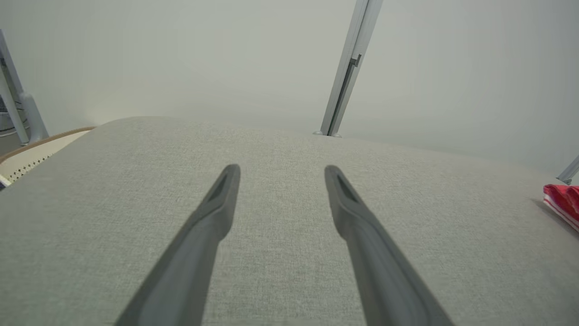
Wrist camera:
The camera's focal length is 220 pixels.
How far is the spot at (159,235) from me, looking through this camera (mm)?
210 mm.
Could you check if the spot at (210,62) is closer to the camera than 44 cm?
no
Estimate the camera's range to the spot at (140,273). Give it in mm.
Estimated at 180 mm.
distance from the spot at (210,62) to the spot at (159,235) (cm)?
It's about 57.6 cm.
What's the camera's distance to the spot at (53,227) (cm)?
About 20.2 cm from the camera.
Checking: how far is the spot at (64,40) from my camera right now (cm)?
Roughly 60.6 cm.
